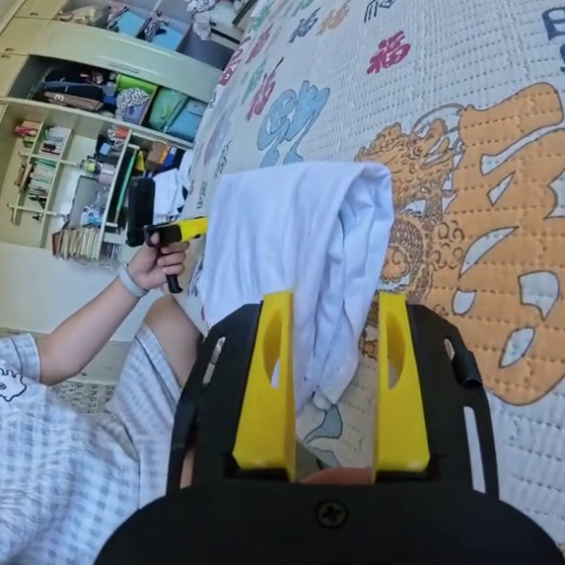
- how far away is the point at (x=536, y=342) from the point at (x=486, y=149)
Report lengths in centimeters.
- ~11.6 centimeters
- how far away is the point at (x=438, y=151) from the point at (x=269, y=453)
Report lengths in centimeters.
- ~19.3 centimeters
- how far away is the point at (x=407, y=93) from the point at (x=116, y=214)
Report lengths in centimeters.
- ~310.2 centimeters
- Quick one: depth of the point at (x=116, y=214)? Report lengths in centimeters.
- ~262.0 centimeters
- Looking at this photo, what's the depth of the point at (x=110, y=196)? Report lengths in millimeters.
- ~2509 millimeters
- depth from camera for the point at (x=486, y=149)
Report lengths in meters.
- ~0.125 meters
